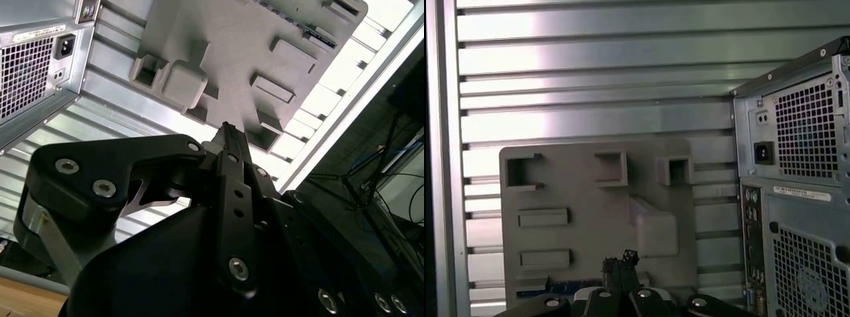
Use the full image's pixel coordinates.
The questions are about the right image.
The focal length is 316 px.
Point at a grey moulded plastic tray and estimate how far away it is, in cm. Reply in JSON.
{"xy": [583, 193], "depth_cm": 35.6}
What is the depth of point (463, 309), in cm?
35.5
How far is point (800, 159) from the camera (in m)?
0.270
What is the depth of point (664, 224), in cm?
21.9
